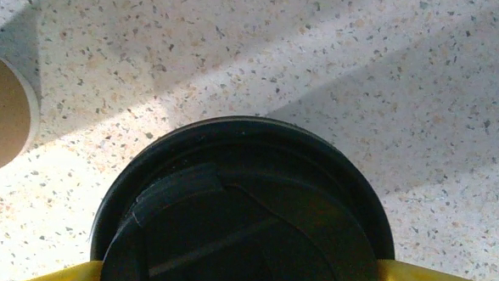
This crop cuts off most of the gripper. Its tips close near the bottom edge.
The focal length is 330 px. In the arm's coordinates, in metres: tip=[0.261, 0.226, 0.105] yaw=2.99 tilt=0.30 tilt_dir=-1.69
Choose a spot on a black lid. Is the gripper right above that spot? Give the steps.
Black lid: pixel (240, 253)
Where the gripper would land: (240, 278)
Error right in the picture ≈ 0.001 m
Error up in the picture ≈ 0.013 m
Picture right, in the arm's axes = (cos(yaw), sin(yaw)) = (cos(2.99), sin(2.99)) = (-0.989, 0.151)
Picture up, in the arm's axes = (-sin(yaw), cos(yaw)) = (-0.151, -0.989)
Move = error right * picture right + error up * picture up = 0.001 * (-0.989, 0.151) + 0.013 * (-0.151, -0.989) = (-0.003, -0.013) m
Goal = tip + move = (0.261, 0.226) + (-0.003, -0.013) = (0.258, 0.213) m
Length of the move = sqrt((-0.003)^2 + (-0.013)^2) = 0.013 m
Lined up (within 0.02 m)? 0.013 < 0.02, so yes
